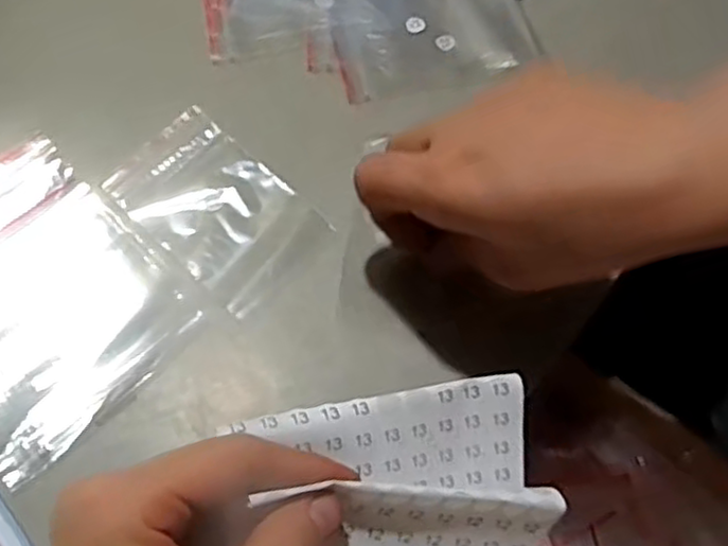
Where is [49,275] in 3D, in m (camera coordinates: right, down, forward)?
(-0.149, 0.001, 0.333)

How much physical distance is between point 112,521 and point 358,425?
3.97 inches

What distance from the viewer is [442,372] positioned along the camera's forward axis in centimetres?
33.3

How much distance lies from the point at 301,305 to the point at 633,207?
0.14 metres

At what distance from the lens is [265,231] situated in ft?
1.18

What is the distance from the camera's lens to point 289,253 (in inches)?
13.98

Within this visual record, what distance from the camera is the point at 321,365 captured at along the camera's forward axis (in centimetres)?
33.0

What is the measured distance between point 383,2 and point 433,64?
0.161ft

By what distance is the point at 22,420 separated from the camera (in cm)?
29.9

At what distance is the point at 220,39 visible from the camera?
16.34 inches

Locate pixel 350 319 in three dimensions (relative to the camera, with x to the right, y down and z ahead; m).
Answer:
(-0.008, 0.023, 0.342)

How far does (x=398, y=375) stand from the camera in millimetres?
330

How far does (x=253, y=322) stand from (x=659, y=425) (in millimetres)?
231

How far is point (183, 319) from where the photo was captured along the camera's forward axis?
33.2cm

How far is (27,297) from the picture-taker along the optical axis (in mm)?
327

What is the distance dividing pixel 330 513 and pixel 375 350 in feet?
0.33

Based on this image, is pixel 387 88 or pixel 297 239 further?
pixel 387 88

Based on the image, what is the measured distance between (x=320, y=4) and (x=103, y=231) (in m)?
0.18

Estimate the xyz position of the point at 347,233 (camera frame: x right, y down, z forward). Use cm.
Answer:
(-1.0, -1.7, 36.3)

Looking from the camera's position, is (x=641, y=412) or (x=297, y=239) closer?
(x=297, y=239)
